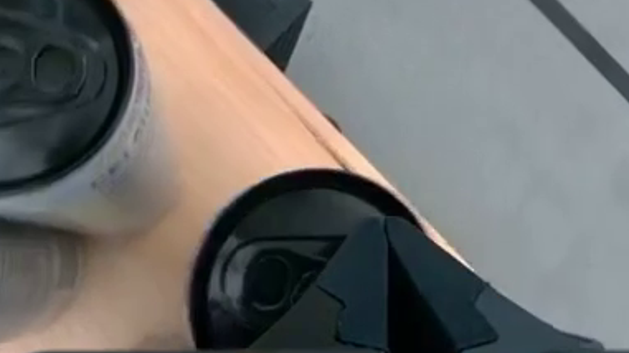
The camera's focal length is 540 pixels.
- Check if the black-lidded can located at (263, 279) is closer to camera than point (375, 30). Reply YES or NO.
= YES
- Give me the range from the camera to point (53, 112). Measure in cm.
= 11.3
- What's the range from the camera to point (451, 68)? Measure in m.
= 1.403
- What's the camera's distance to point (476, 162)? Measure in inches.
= 53.9
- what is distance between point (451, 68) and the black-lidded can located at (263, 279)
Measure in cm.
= 137.8
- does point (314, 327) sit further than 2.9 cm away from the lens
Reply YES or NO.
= YES
